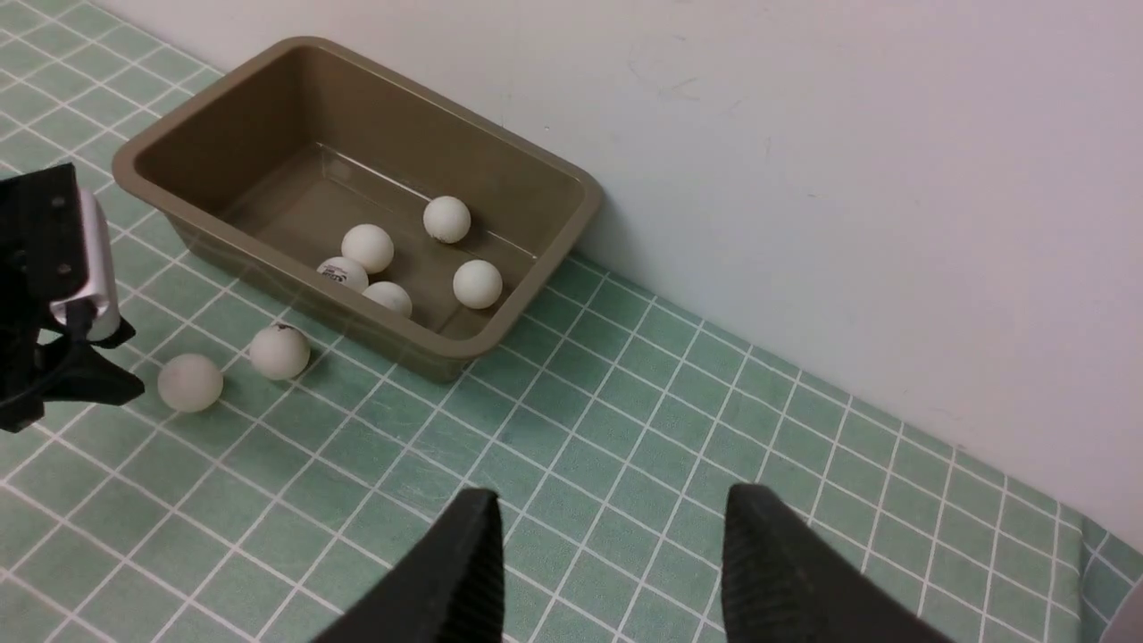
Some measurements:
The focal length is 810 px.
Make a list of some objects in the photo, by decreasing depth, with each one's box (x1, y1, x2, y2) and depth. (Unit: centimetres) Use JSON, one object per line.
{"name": "brown plastic bin", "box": [113, 38, 601, 380], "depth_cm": 69.5}
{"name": "white ball", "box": [423, 196, 471, 244], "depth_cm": 67.8}
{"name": "white ball", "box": [341, 224, 395, 274], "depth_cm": 64.3}
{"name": "white ball", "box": [453, 260, 503, 309], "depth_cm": 63.4}
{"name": "white ball", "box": [318, 256, 368, 293], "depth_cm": 61.7}
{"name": "white ball", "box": [363, 281, 413, 318], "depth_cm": 61.1}
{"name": "white ball", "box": [249, 324, 311, 380], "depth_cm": 56.1}
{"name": "white ball", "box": [157, 354, 223, 413], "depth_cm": 53.2}

